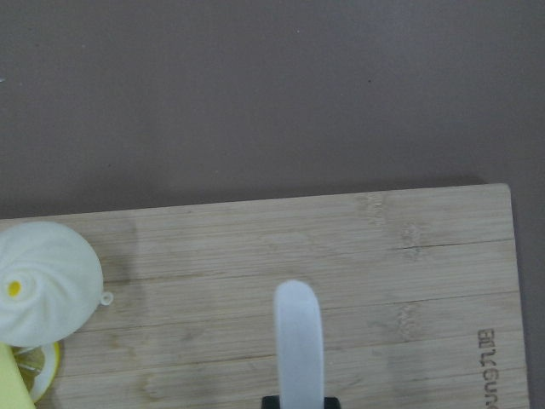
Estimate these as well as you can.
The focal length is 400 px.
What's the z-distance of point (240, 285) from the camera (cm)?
22.0 centimeters
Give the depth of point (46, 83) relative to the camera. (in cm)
23.2 centimeters
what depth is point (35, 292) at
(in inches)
6.9 inches
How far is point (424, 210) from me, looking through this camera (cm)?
23.1 centimeters
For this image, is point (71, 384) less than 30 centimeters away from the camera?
yes
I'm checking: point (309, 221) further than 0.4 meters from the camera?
no
